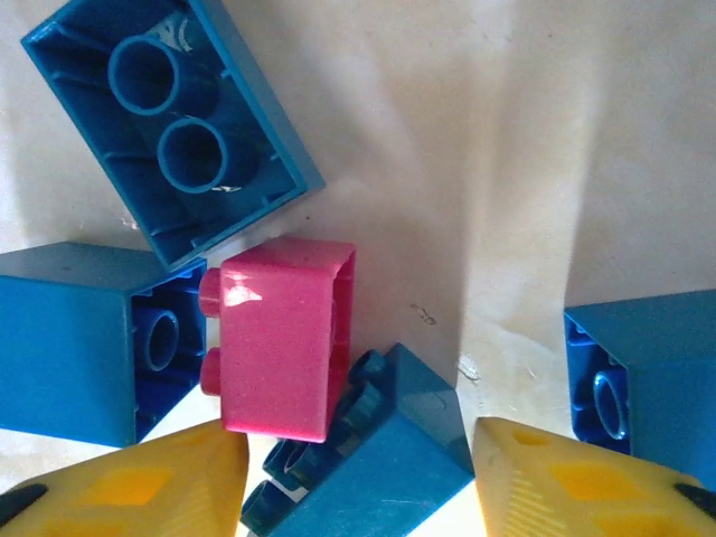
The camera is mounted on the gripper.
(1) Sideways move to line up with the blue brick @ column 386, row 448, please. I need it in millimeters.
Solution: Right 4 mm
(2) Say the depth of the blue brick @ column 386, row 448.
[A] 79 mm
[B] 111 mm
Solution: A
